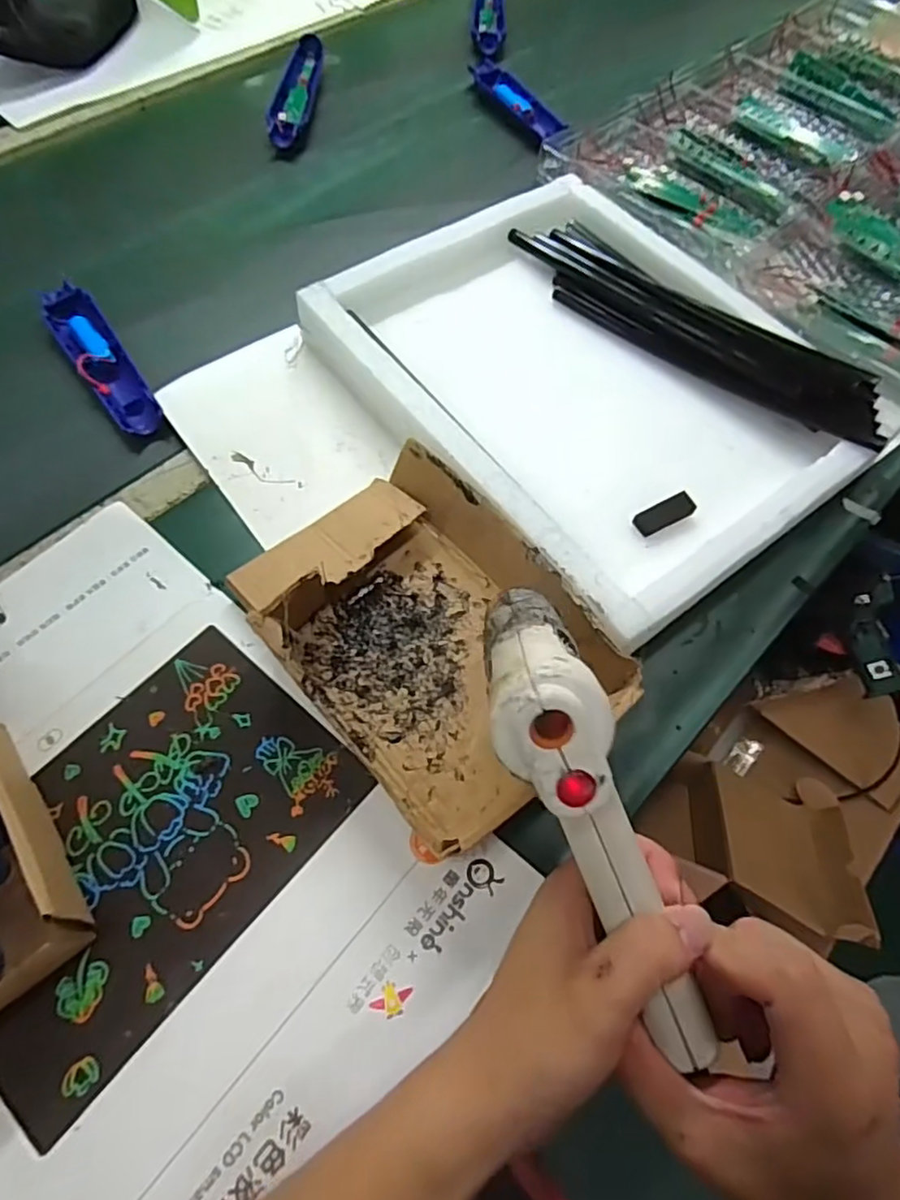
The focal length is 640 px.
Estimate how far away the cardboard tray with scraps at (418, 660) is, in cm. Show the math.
Edge pixels: (316, 520), (532, 800)
Physical size ~ 20.6 cm
Apparent size = sqrt((532 - 316)**2 + (800 - 520)**2) = 354 px
Depth = focal length * physical size / apparent size = 640 * 20.6 / 354 = 37.2 cm
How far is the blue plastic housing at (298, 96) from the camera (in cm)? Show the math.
Edge pixels: (317, 35), (277, 155)
Physical size ~ 12.9 cm
Apparent size = sqrt((317 - 277)**2 + (155 - 35)**2) = 126 px
Depth = focal length * physical size / apparent size = 640 * 12.9 / 126 = 65.5 cm
